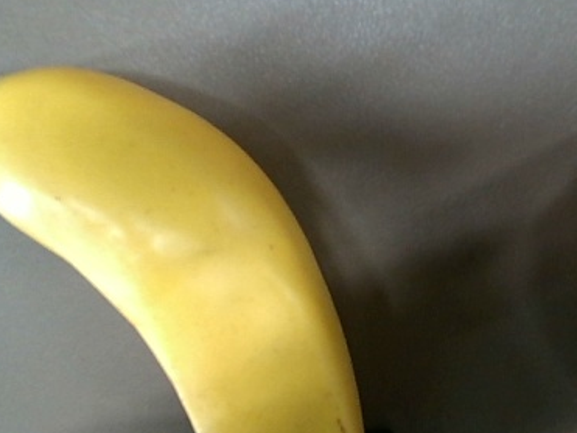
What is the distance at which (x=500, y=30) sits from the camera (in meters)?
0.119

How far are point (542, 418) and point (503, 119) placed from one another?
2.90 inches

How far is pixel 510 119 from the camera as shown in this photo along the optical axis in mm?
123

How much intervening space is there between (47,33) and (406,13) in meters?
0.076

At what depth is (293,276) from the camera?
0.377 feet

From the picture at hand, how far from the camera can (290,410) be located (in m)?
0.115

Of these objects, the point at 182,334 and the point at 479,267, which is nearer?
the point at 182,334

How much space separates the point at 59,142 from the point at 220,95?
0.113 ft

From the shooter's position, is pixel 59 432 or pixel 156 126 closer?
pixel 156 126

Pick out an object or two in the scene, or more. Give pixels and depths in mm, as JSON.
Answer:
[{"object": "banana", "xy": [216, 312], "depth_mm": 112}]

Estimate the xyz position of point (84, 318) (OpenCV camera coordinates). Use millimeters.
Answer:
(-50, 25, 152)

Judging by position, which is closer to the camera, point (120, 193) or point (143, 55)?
point (120, 193)

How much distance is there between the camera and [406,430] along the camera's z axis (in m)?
0.147

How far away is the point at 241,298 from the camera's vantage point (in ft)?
0.368

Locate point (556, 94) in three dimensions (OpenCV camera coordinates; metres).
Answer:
(0.055, -0.025, 0.120)

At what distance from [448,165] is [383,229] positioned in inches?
0.79

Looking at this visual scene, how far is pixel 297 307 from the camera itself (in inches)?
4.49

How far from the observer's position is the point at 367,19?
0.123 metres
